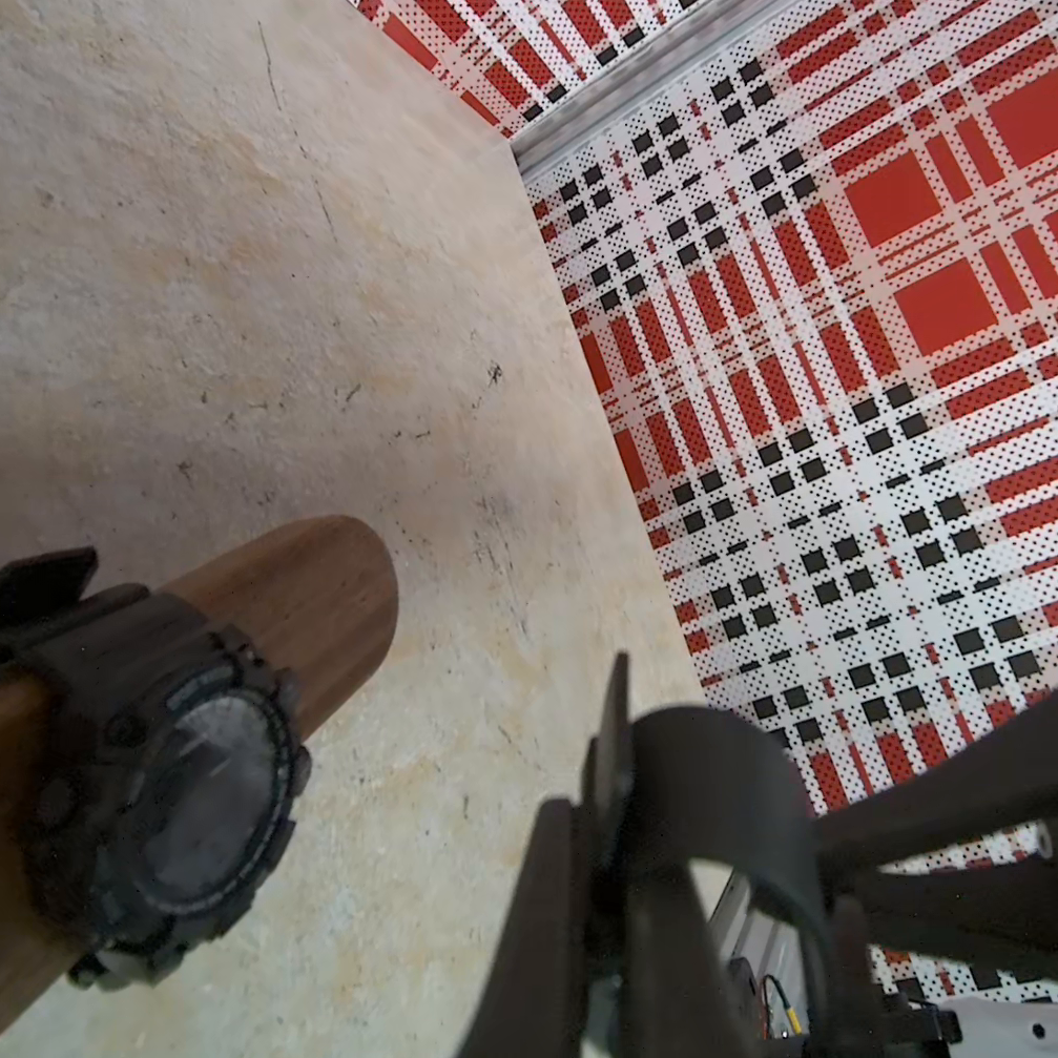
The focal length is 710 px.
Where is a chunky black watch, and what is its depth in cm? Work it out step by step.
Pixel: (157, 835)
Edge pixels: (56, 553), (228, 929)
Span in the image = √((228 − 56)² + (929 − 553)²) = 413 px
True span ≈ 7.9 cm
Depth = focal length × true span ÷ span in the image = 710 × 7.9 ÷ 413 = 13.6 cm
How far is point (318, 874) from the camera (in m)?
0.259
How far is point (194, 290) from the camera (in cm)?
31.3
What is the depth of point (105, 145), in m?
0.301
